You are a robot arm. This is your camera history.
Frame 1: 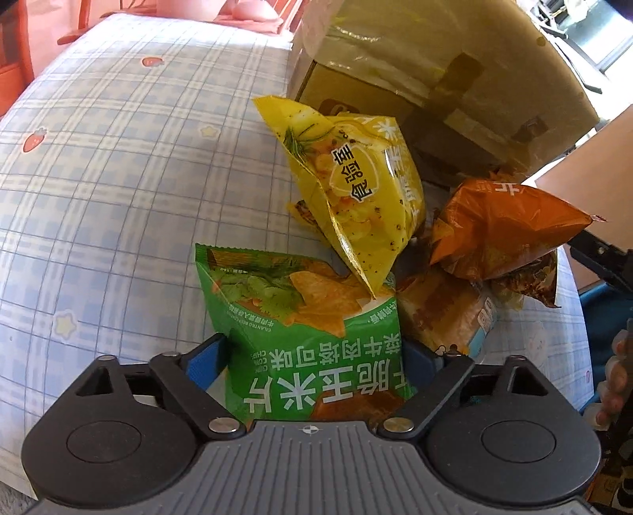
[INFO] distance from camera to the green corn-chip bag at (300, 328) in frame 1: 4.6 inches.
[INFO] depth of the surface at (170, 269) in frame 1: 6.6 inches.
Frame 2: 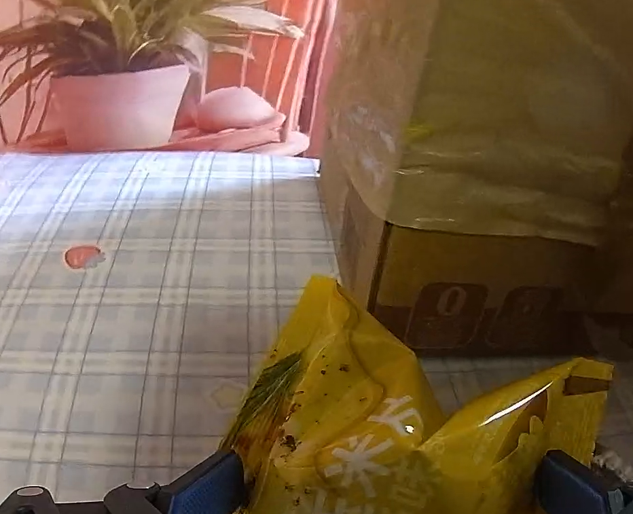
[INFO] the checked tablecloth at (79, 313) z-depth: 10.4 inches.
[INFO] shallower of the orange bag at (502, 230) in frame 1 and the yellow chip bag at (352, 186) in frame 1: The yellow chip bag.
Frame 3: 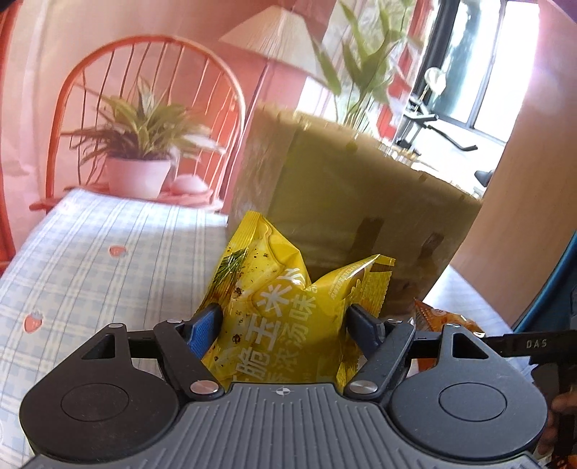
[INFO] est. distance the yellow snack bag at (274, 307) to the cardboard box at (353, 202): 6.3 inches.
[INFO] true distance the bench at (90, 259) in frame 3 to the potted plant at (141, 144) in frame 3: 10.8 inches.
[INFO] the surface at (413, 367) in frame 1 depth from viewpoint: 4.5 inches.
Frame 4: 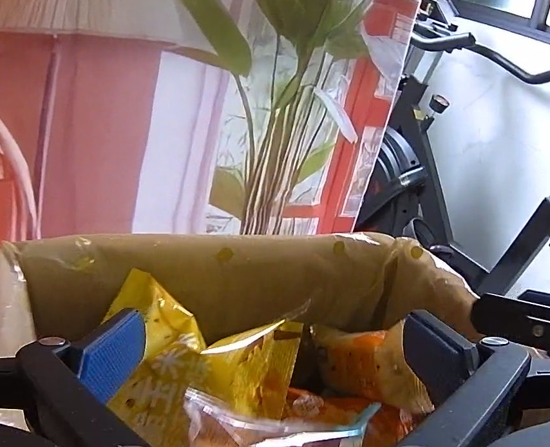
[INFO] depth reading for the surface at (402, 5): 24.6 inches.
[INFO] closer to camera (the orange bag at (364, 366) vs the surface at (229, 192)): The orange bag at (364, 366).
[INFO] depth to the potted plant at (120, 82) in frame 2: 18.1 inches.
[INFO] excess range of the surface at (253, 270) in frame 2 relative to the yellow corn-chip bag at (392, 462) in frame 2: 7.8 inches.
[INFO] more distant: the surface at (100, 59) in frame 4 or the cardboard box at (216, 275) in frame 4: The surface at (100, 59) in frame 4.
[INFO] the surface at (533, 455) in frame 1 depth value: 1.5 inches.
